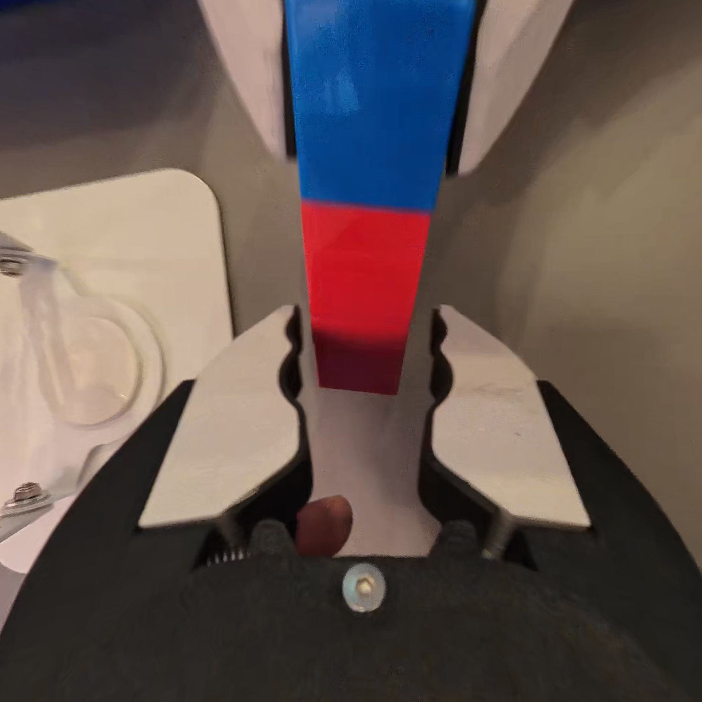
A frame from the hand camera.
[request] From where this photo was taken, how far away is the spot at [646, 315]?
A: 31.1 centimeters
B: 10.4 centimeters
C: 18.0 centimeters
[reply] C
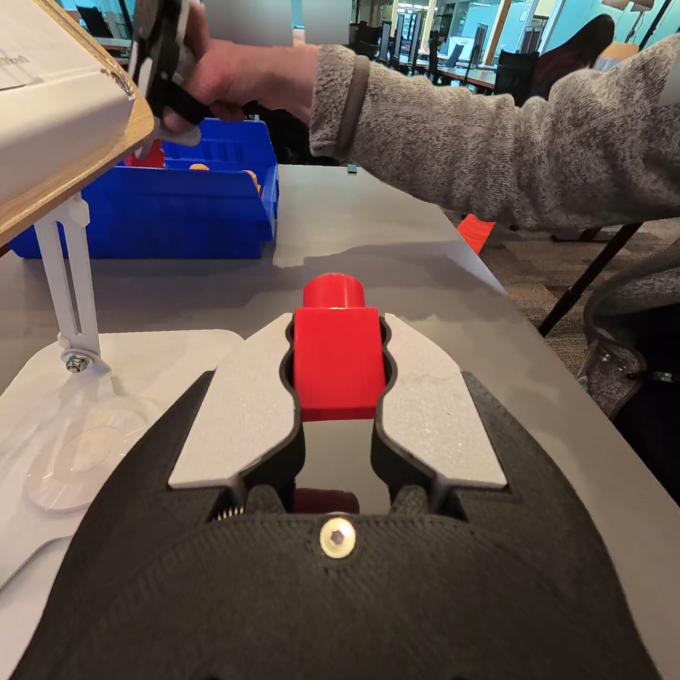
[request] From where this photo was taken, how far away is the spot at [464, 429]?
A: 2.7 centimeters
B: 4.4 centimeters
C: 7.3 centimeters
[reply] C
